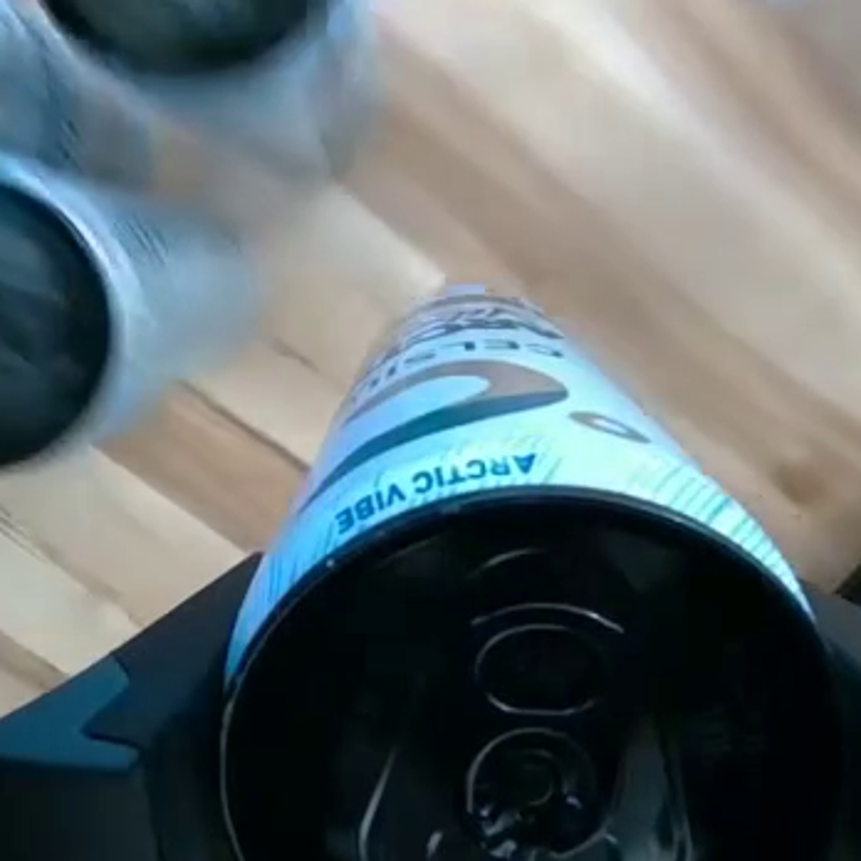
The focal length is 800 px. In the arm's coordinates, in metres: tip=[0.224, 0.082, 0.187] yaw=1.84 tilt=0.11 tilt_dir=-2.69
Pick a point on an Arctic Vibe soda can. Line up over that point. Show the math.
Arctic Vibe soda can: at (518, 582)
Spot straight below the gripper: (497, 580)
Offset right in the image ≈ -0.002 m
Offset up in the image ≈ 0.016 m
Image right, in the arm's axes = (cos(yaw), sin(yaw)) = (cos(1.84), sin(1.84)) = (-0.266, 0.964)
Image up, in the arm's axes = (-sin(yaw), cos(yaw)) = (-0.964, -0.266)
Move = offset right · image right + offset up · image up = -0.002 · (-0.266, 0.964) + 0.016 · (-0.964, -0.266) = (-0.015, -0.006) m
Goal = tip + move = (0.224, 0.082) + (-0.015, -0.006) = (0.209, 0.076) m
Distance to move = √((-0.015)² + (-0.006)²) = 0.016 m
Lined up before the move (within 0.02 m)? 0.016 < 0.02, so yes
